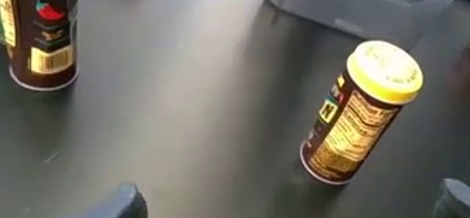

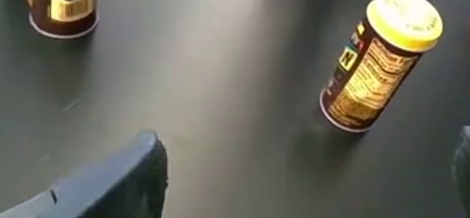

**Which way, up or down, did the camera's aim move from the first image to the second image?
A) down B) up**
A

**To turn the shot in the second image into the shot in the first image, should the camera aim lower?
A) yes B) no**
B

